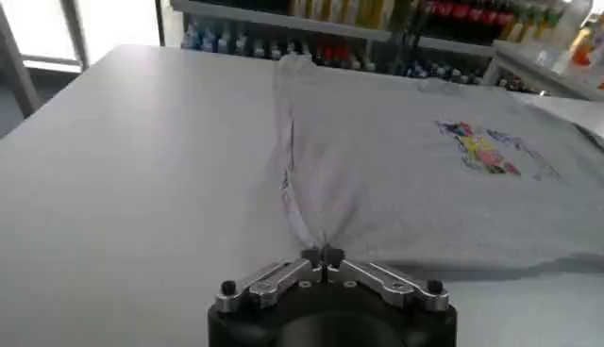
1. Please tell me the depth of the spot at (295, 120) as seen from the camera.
42.6 centimetres
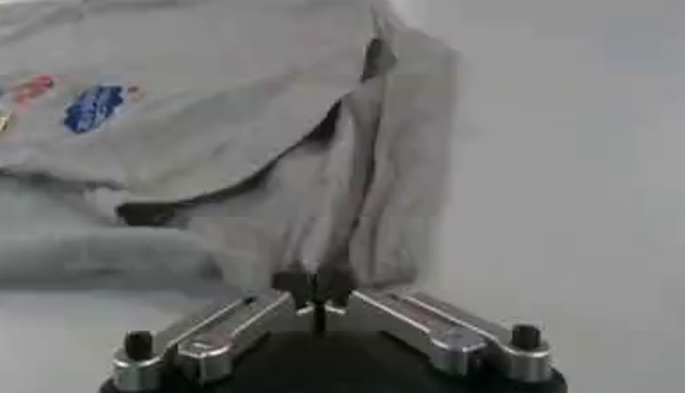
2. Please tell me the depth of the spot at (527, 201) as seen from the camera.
26.8 centimetres
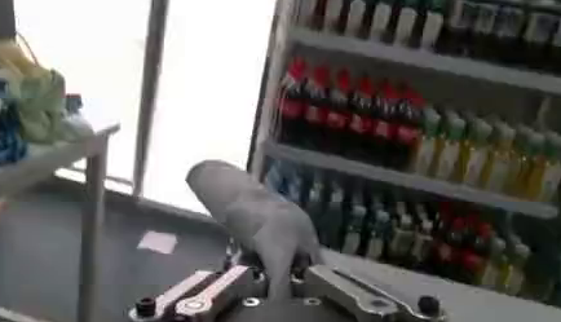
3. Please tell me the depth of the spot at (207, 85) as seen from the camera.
196.3 centimetres
